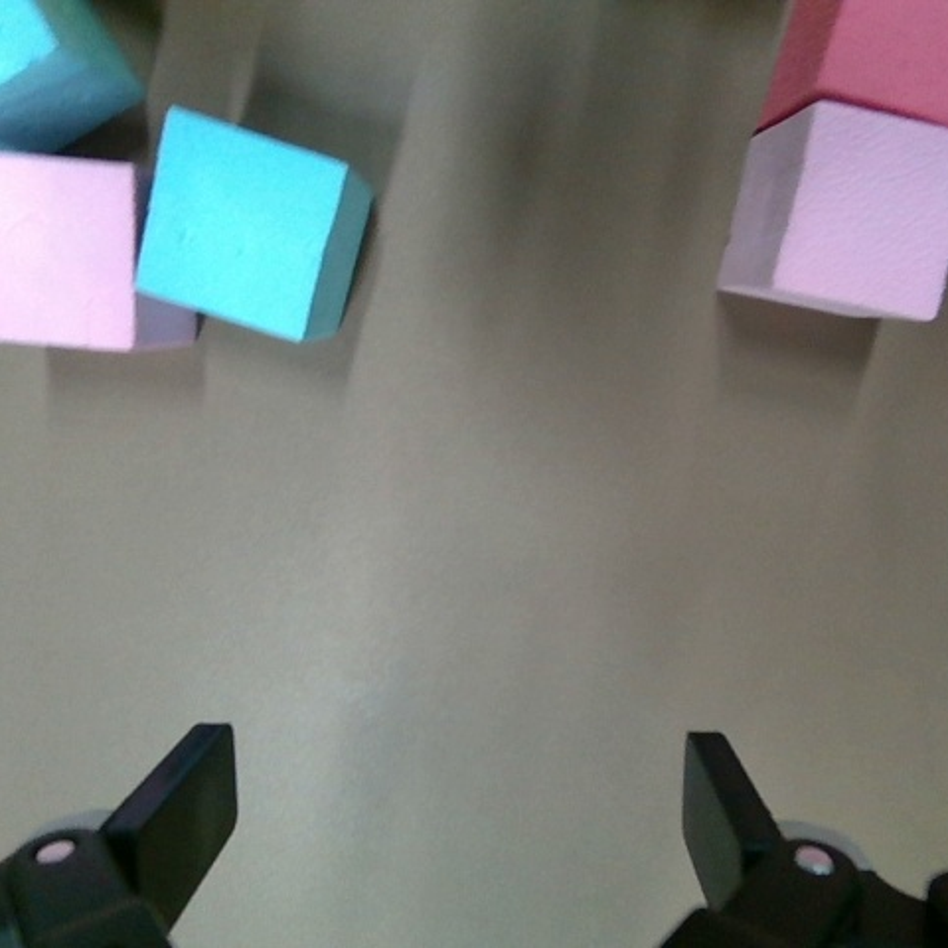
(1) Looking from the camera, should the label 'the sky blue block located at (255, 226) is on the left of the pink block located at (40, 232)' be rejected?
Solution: yes
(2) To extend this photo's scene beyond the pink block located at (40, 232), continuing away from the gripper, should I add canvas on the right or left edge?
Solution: left
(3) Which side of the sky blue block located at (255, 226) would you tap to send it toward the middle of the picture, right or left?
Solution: left
